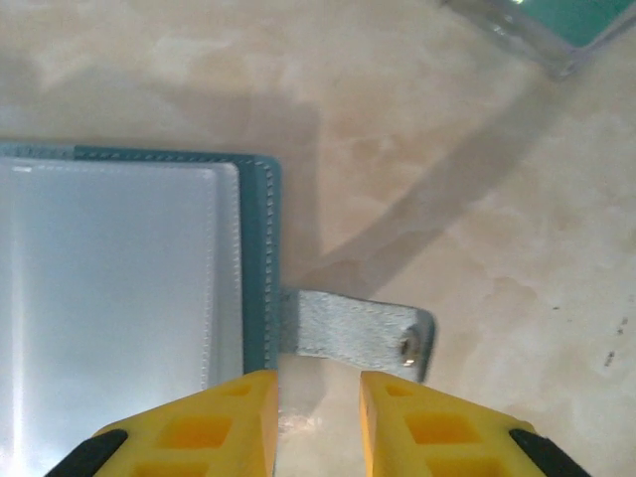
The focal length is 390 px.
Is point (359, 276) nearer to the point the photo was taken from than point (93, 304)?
no

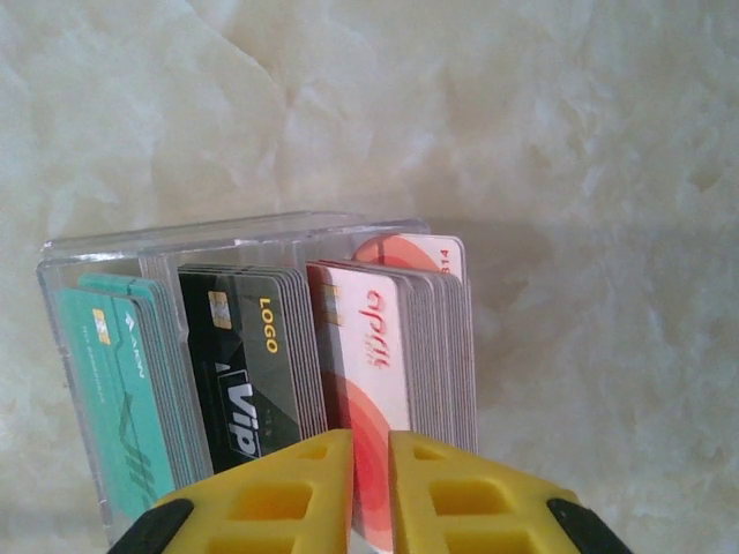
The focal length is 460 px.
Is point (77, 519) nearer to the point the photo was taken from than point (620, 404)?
yes

